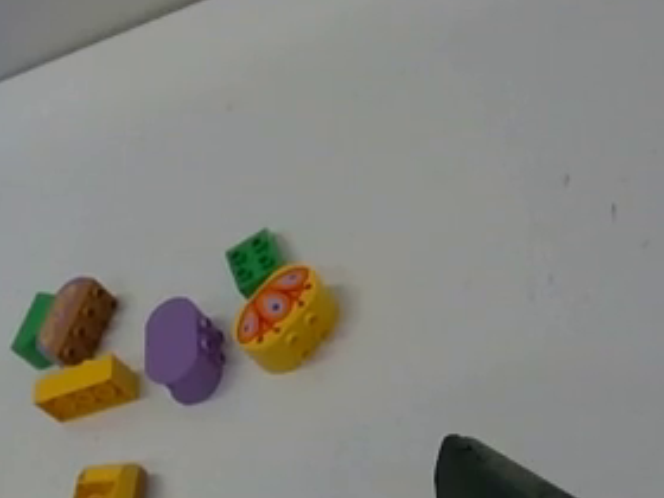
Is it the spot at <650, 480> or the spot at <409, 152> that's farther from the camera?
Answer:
the spot at <409, 152>
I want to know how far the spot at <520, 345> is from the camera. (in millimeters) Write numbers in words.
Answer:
five hundred fifteen millimetres
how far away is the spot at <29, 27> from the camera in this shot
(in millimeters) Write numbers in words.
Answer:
eight hundred fifty-three millimetres
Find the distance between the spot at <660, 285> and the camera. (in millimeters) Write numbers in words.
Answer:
five hundred three millimetres
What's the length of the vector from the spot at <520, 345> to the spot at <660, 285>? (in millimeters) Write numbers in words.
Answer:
seventy-five millimetres
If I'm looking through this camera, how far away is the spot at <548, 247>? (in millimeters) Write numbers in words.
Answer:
five hundred forty-two millimetres
